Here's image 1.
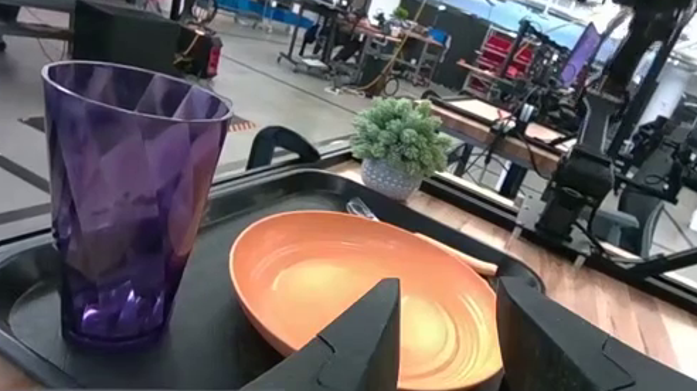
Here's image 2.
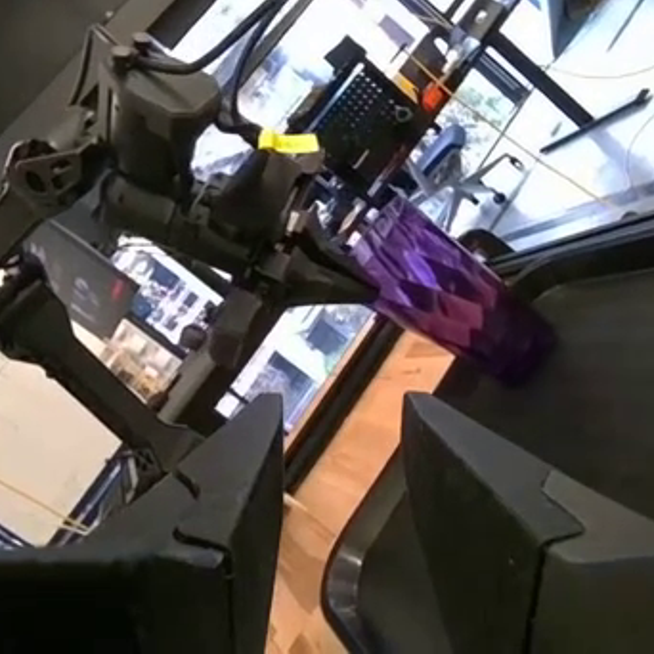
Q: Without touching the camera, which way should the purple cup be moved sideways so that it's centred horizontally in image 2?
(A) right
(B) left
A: (B) left
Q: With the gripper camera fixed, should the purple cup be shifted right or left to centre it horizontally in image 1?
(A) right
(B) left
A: (A) right
